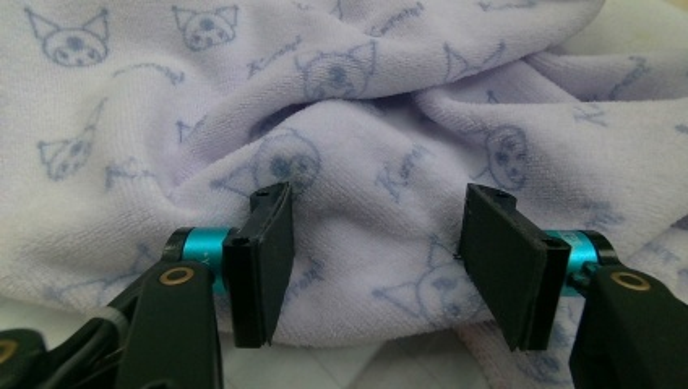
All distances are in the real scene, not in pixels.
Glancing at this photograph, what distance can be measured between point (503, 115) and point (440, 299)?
62mm

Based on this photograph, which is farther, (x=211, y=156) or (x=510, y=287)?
(x=211, y=156)

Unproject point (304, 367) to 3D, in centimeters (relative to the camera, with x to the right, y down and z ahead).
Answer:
(-1.0, 4.5, 9.0)

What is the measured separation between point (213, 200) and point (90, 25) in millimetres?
105

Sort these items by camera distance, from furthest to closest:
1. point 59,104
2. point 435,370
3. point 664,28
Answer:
point 664,28 > point 59,104 > point 435,370

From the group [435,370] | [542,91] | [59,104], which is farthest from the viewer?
[542,91]

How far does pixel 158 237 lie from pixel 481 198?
8.2cm

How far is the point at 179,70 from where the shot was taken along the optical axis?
0.13m

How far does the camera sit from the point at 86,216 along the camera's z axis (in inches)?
3.44

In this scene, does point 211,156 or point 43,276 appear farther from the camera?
point 211,156

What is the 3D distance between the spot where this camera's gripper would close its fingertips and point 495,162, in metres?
0.04

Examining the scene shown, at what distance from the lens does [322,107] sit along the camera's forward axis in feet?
0.34

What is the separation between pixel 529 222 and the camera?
79mm

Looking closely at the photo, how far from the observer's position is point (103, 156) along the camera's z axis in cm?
9.6

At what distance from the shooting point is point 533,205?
112 millimetres

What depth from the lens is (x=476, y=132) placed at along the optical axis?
115mm

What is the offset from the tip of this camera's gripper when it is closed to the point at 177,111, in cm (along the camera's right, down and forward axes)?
(-6.7, -3.6, 0.8)

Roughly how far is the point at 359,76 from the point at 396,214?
4.5 cm

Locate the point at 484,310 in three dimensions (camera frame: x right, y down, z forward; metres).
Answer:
(0.035, 0.029, 0.088)

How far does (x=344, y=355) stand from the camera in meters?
0.08

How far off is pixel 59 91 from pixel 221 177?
8.5 cm

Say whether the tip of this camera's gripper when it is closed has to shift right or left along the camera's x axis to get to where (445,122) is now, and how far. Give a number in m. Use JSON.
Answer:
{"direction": "right", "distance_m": 0.025}

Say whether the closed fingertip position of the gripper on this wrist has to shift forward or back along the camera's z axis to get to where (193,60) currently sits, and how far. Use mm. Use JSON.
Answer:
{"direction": "forward", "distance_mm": 26}

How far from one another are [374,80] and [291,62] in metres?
0.03

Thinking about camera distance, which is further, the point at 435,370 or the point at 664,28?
the point at 664,28

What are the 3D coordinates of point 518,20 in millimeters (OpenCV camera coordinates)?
(72, -72, 145)

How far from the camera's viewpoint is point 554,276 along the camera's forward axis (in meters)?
0.07
